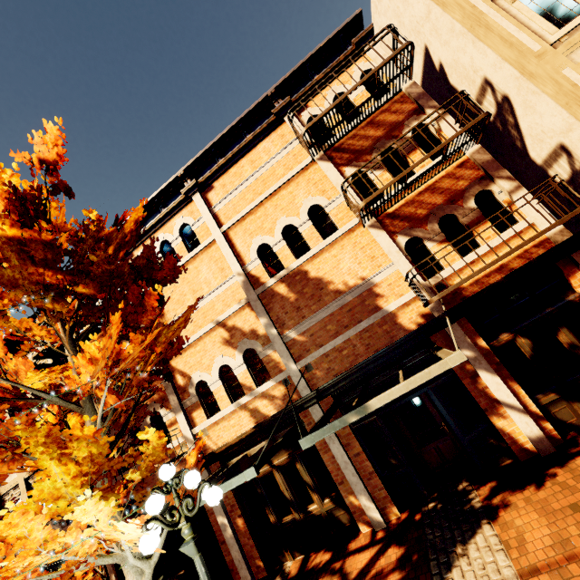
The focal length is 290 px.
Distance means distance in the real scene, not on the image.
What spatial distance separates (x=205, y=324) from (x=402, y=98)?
8.89 m

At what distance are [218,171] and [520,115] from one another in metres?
8.77

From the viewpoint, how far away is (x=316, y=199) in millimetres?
8625

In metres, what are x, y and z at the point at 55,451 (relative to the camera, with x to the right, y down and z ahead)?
(-3.41, 2.35, 4.22)

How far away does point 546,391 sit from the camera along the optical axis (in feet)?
21.0

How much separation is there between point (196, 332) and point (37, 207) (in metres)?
5.31

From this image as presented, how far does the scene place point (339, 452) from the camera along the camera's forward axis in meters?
7.36

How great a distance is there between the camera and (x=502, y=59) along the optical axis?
6.98 meters

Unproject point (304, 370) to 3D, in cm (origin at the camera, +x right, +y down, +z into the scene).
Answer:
(41, 219, 792)

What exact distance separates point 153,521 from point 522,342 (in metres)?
7.92

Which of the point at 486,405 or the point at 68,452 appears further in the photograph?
the point at 486,405

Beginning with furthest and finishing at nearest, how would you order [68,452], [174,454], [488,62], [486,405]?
[174,454] → [488,62] → [486,405] → [68,452]

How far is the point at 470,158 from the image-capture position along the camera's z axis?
732cm

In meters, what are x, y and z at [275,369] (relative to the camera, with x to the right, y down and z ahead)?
(-0.43, 2.29, 8.38)

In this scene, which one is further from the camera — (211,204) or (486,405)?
(211,204)

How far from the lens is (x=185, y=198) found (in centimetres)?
1027

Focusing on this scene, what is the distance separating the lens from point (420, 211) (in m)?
7.61

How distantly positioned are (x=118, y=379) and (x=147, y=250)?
9.76ft

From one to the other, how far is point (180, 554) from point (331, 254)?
10.2 meters

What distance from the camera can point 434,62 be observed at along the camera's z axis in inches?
360

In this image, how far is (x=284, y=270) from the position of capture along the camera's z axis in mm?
8609

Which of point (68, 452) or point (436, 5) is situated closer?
point (68, 452)

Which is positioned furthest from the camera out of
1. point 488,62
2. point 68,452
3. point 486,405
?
point 488,62
